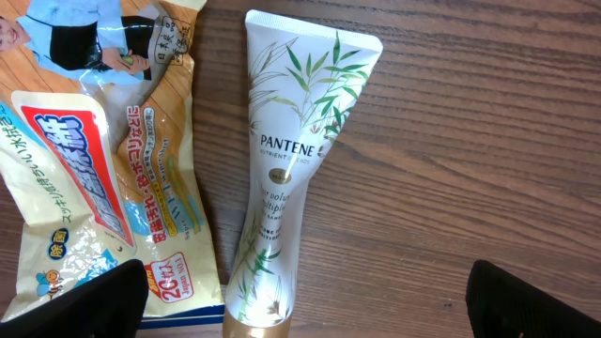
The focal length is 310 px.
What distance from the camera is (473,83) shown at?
0.208 metres

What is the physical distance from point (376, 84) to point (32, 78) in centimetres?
18.5

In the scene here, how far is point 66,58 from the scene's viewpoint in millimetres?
137

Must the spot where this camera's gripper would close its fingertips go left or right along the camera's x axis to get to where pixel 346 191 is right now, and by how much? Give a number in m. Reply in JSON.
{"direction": "right", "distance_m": 0.034}

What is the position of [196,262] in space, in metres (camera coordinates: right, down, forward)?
(-0.070, 0.062, 0.203)

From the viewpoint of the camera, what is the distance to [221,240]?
0.747 ft

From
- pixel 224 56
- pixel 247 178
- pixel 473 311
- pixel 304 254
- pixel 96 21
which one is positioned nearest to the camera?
pixel 473 311

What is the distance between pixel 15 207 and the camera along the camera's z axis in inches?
8.09

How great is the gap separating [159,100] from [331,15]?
0.113 metres

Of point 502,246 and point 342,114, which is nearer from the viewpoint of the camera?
point 342,114

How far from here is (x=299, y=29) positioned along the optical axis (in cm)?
16.7

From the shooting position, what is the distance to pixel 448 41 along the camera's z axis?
19.8cm

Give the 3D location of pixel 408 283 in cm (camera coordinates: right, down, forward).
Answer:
(9.0, 9.6, 25.6)

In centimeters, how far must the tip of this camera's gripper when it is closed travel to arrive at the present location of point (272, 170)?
7.7

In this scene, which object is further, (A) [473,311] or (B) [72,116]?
(B) [72,116]

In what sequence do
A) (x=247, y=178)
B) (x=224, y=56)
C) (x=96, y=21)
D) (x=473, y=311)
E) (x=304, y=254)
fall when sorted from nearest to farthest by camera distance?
(x=473, y=311)
(x=96, y=21)
(x=224, y=56)
(x=247, y=178)
(x=304, y=254)

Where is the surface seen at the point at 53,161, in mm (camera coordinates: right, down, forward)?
(-142, -4, 173)

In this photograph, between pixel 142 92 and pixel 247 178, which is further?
pixel 247 178

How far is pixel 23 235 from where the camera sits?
0.651ft

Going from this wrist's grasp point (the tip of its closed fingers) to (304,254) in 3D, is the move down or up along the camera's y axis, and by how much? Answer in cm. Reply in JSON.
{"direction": "down", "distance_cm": 3.3}

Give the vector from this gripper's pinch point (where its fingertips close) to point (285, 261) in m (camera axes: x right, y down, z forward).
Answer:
(-0.009, 0.022, 0.091)

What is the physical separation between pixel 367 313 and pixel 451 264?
0.269ft

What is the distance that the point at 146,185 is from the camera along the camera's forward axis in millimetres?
168

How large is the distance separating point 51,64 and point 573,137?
332 mm

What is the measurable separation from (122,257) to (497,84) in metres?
0.278

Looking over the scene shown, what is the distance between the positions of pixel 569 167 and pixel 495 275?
0.224 m

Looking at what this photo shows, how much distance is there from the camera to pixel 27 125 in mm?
155
